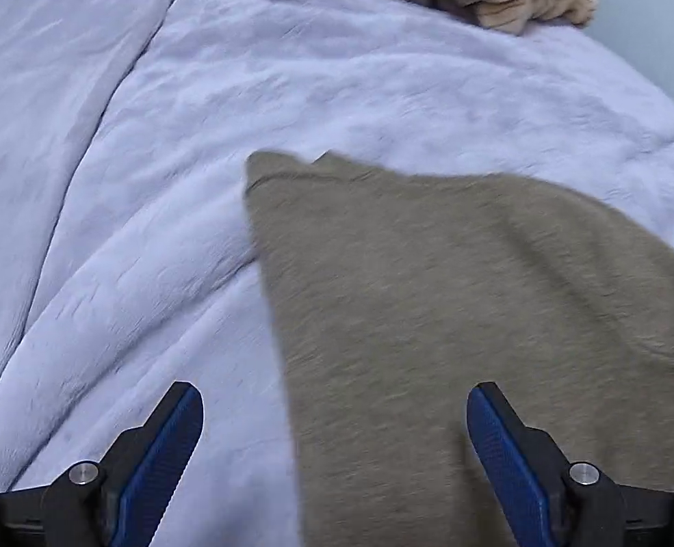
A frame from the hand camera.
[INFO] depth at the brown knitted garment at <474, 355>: 17.9 centimeters
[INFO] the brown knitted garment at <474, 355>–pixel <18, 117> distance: 41.1 centimeters
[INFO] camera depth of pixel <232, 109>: 29.1 centimeters
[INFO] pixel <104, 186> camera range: 25.3 centimeters
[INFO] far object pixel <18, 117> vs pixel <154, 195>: Pixel <18, 117>
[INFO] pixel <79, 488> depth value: 6.3 centimeters
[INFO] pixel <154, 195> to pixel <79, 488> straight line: 21.9 centimeters
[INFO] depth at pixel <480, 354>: 17.9 centimeters
